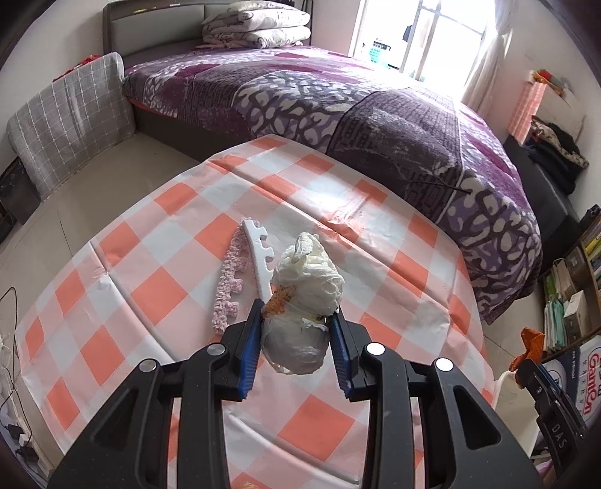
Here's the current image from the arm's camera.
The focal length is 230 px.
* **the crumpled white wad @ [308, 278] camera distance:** 10 centimetres
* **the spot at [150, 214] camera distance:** 29 centimetres
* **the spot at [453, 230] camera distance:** 37 centimetres
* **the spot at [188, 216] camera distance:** 30 centimetres
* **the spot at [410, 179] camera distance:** 38 centimetres
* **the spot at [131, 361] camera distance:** 18 centimetres
